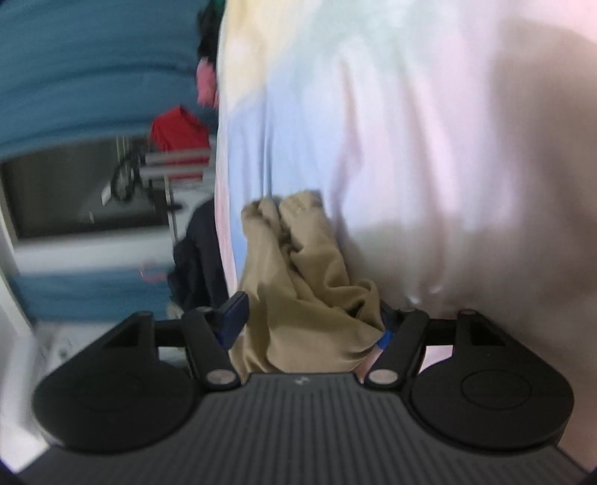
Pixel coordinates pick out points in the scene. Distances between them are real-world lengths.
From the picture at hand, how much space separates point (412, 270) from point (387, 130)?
0.072 metres

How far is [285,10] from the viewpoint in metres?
0.226

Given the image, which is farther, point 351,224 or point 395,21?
point 351,224

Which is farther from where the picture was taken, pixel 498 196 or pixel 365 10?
pixel 365 10

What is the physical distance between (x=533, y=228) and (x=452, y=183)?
4.0cm

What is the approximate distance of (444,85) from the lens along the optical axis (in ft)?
0.309

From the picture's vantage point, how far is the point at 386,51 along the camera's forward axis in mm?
121

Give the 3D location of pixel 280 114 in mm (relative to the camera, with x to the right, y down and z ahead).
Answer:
(-22, -118, 256)

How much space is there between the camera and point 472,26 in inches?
2.79

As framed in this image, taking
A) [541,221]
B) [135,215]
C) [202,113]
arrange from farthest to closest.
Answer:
[135,215] > [202,113] > [541,221]

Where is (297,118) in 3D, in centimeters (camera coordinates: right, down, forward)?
(-0.5, -10.0, 22.5)

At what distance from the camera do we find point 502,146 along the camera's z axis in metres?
0.076

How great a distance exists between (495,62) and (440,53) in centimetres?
3.0

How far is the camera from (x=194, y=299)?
1.979 feet

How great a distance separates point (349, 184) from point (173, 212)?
5.870 ft

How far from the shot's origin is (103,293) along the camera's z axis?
1.703 m

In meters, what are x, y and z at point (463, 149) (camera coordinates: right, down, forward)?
(0.064, -0.033, 0.093)

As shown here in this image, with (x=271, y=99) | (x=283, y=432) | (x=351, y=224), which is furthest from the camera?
(x=271, y=99)

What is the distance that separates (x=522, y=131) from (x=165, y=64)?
1.612 m

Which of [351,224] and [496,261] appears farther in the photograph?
[351,224]

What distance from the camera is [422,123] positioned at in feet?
0.362

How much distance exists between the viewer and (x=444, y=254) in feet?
0.351

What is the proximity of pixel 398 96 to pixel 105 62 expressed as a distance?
1663mm
